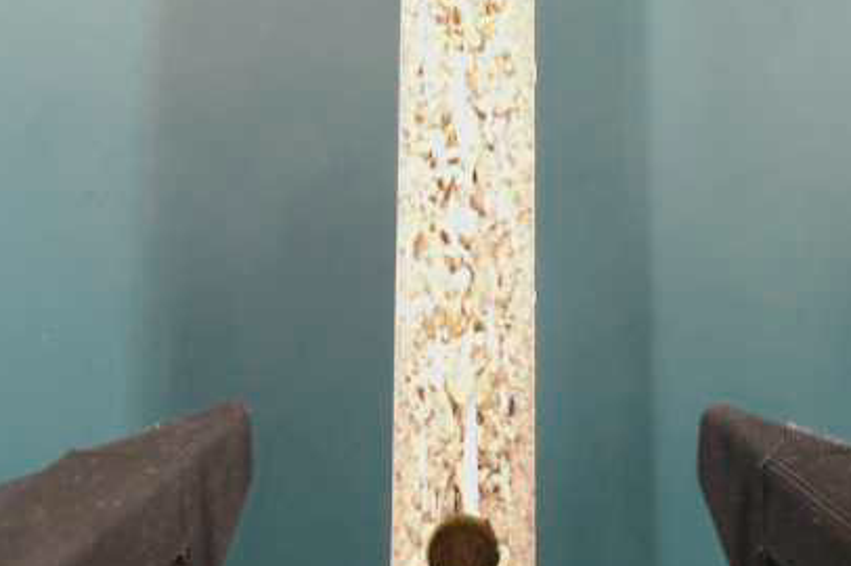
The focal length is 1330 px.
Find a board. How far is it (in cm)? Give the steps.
Location: (466, 204)
Edges: (395, 361), (535, 361)
Size in pixels = 535 - 395 = 140 px
Real size ≈ 1.6 cm
Depth = focal length * real size / size in pixels = 1330 * 1.6 / 140 = 15.2 cm
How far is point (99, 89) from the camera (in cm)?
20.5
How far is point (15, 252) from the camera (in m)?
0.201
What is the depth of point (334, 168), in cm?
20.3
